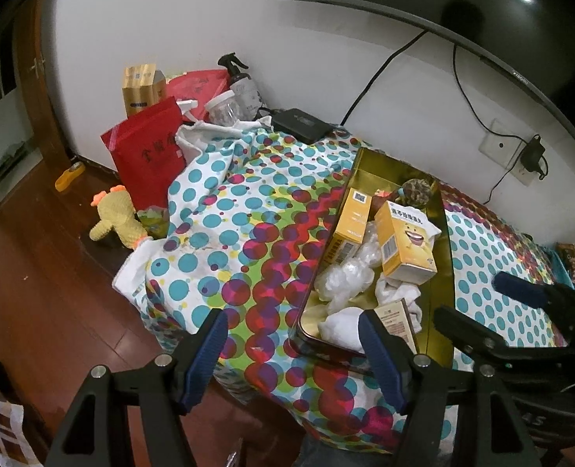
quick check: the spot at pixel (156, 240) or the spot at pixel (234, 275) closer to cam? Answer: The spot at pixel (234, 275)
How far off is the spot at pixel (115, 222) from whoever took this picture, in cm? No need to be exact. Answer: Roughly 40 centimeters
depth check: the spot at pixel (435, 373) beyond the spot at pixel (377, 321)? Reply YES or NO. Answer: NO
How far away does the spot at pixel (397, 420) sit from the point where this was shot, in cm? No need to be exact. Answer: Roughly 16 centimeters
